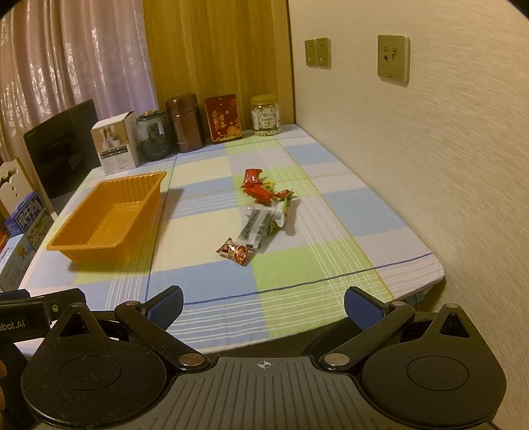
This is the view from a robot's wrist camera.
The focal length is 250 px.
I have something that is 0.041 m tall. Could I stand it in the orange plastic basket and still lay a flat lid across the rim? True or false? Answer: True.
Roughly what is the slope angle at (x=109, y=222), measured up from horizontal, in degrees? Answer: 2
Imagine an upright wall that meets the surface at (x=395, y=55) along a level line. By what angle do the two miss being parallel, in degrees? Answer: 0
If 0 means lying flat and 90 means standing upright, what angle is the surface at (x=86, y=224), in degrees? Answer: 74
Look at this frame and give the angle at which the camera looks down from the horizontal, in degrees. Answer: 36
